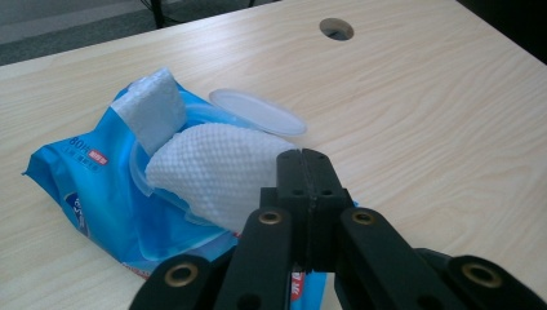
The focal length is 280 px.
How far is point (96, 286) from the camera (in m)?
0.20
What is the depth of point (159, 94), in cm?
16.7
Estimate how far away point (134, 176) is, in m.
0.18
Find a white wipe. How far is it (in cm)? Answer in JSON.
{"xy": [149, 107], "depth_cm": 16.5}
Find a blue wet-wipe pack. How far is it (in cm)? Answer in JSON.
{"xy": [145, 229], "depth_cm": 17.7}
